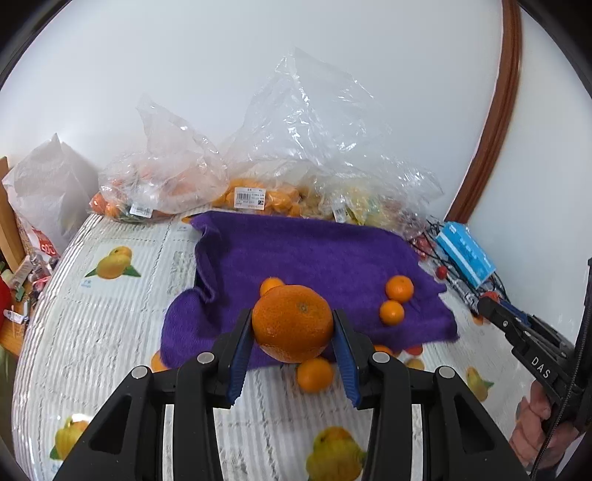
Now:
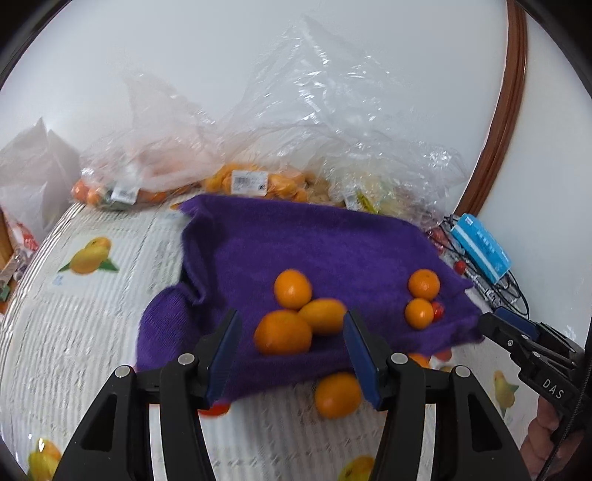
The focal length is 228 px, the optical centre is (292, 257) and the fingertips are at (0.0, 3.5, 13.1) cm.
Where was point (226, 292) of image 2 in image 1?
[231, 293]
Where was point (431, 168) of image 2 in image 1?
[404, 188]
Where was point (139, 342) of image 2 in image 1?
[164, 331]
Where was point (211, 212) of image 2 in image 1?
[218, 228]
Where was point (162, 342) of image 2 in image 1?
[183, 330]
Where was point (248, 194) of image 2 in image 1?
[248, 208]
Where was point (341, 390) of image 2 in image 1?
[317, 369]
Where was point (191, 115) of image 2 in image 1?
[199, 144]
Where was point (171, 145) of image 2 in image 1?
[182, 169]
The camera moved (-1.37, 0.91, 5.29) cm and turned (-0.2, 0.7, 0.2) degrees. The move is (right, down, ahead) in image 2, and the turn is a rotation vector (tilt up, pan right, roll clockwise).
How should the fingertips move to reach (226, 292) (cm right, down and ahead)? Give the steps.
In image 1: (231, 293)
Lens distortion: small
With the camera's turn undone = (231, 293) rotated by (0.2, -0.7, -0.2) degrees = (228, 293)
Disparity in x = 228 - 226 = 2 px, too small to triangulate
Depth by eye ~ 20.0 cm
Right of the camera ~ -6.0 cm
Down from the camera ~ 3.3 cm
From the fingertips = (right, down, depth) - fingertips = (-6.0, 3.3, 20.0) - (0.0, 3.5, 13.1) = (-6.0, -0.2, 6.9) cm
Is that point where the fingertips would close? no
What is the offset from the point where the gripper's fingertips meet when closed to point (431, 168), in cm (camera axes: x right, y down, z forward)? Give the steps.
In image 1: (404, 188)
Lens distortion: too large to triangulate
Depth by eye ~ 20.7 cm
Right of the camera ~ 15.6 cm
Down from the camera ~ -9.9 cm
From the fingertips = (right, down, depth) - fingertips = (15.6, -9.9, 20.7) - (0.0, 3.5, 13.1) = (15.6, -13.4, 7.6) cm
Is that point where the fingertips would close? no
